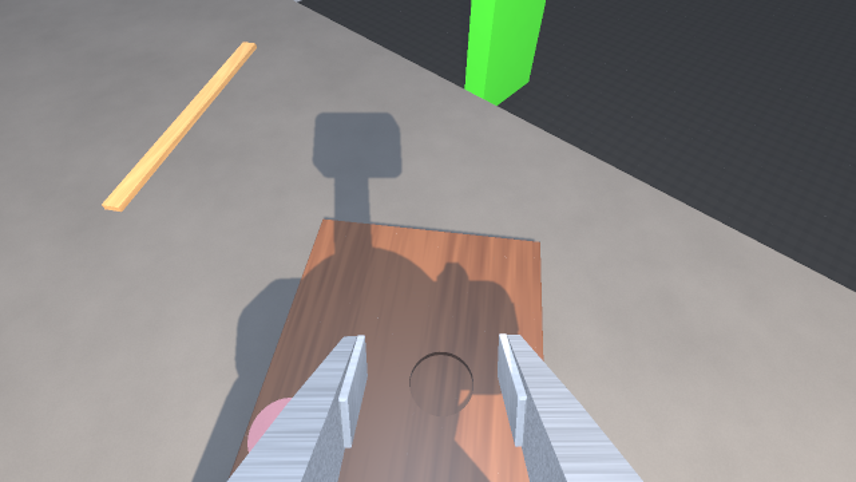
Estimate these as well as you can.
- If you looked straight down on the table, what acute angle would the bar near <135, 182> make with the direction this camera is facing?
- 11 deg
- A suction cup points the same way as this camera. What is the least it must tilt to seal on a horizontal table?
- 36 deg
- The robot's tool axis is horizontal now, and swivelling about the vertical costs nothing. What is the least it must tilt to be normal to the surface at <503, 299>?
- 90 deg
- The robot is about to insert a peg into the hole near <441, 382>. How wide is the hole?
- 2.9 cm
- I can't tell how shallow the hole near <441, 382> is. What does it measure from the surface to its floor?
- 0.4 cm
